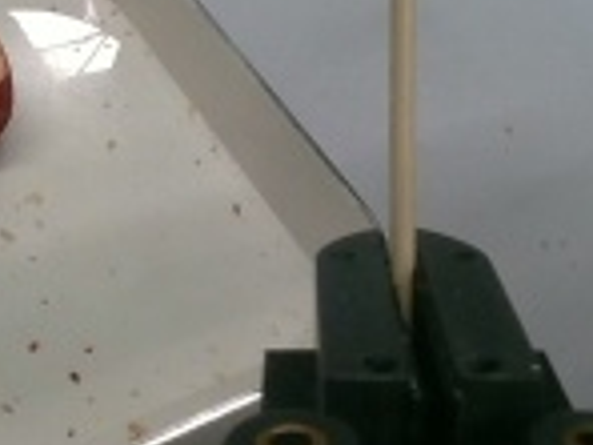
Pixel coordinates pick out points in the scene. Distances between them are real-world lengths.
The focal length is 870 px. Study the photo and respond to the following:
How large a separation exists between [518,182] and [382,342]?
173mm

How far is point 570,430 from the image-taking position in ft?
0.229

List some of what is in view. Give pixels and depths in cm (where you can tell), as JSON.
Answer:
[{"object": "thin wooden skewer", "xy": [406, 18]}, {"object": "white tray", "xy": [118, 274], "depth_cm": 17.8}]

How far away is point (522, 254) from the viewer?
0.737 ft

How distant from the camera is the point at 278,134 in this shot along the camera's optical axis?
20.2 centimetres

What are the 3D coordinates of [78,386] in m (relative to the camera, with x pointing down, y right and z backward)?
(0.030, -0.040, -0.159)

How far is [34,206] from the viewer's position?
18.3 cm

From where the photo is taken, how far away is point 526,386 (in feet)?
0.239

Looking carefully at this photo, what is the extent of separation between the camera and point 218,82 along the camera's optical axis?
214 millimetres

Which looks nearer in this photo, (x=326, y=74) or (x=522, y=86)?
(x=326, y=74)

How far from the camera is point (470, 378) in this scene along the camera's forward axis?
0.073m

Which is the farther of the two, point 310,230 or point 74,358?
point 310,230

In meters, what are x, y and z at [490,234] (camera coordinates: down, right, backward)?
(0.003, 0.051, -0.226)

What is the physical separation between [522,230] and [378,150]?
4.4cm

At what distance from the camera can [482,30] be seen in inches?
11.58

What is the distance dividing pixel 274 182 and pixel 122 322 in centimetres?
5.3

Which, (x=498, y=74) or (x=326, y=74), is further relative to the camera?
(x=498, y=74)
